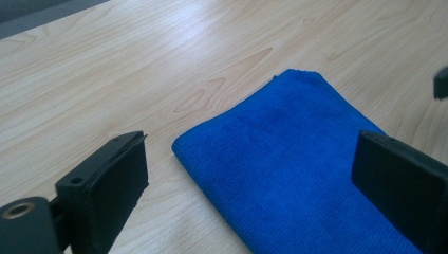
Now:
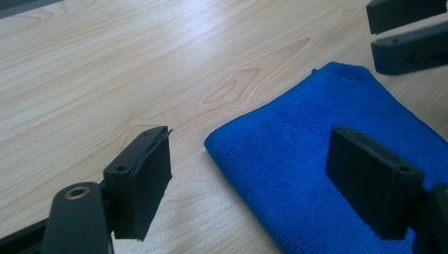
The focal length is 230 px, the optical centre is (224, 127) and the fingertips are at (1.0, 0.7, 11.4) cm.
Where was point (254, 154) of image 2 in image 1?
[214, 155]
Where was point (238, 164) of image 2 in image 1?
[199, 164]
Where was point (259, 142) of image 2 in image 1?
[218, 144]
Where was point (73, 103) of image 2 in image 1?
[56, 118]
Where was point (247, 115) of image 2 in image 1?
[210, 121]
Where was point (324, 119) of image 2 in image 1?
[280, 120]
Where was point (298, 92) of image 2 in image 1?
[257, 98]
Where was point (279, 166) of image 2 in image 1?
[236, 164]
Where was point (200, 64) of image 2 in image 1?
[171, 77]
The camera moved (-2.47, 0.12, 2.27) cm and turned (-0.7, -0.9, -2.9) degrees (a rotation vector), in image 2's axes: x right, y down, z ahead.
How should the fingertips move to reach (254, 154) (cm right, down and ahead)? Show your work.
In image 1: (214, 155)
Lens distortion: small
Corrected for the turn = (214, 155) rotated by (0.7, 0.9, 2.9) degrees = (216, 152)
Shift in x = 216 - 254 = -38 px
Pixels from centre = 216 - 224 = -8 px
Depth = (focal length * move right - pixels from centre * move ahead) / shift = (230 * (-2.47) - (-8) * 2.27) / (-38) = (-568.1 - (-18.16)) / (-38) = -549.94 / (-38) = 14.5 cm
Right of the camera = (x - centre x) * depth / focal length = (254 - 224) * 14.5 / 230 = 1.9 cm
Down from the camera = (y - centre y) * depth / focal length = (154 - 127) * 14.5 / 230 = 1.7 cm
From the fingertips = (right, down, depth) - fingertips = (1.9, 1.7, 14.5) - (1.0, 0.7, 11.4) = (0.9, 1.0, 3.1) cm
Would closing now pinch that exact spot? no
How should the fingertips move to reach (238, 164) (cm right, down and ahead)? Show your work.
In image 1: (199, 164)
Lens distortion: small
Corrected for the turn = (199, 164) rotated by (0.7, 0.9, 2.9) degrees = (201, 160)
Shift in x = 201 - 238 = -37 px
Pixels from centre = 201 - 224 = -23 px
Depth = (focal length * move right - pixels from centre * move ahead) / shift = (230 * (-2.47) - (-23) * 2.27) / (-37) = (-568.1 - (-52.21)) / (-37) = -515.89 / (-37) = 13.9 cm
Right of the camera = (x - centre x) * depth / focal length = (238 - 224) * 13.9 / 230 = 0.8 cm
Down from the camera = (y - centre y) * depth / focal length = (164 - 127) * 13.9 / 230 = 2.2 cm
From the fingertips = (right, down, depth) - fingertips = (0.8, 2.2, 13.9) - (1.0, 0.7, 11.4) = (-0.2, 1.5, 2.5) cm
Would closing now pinch that exact spot? no
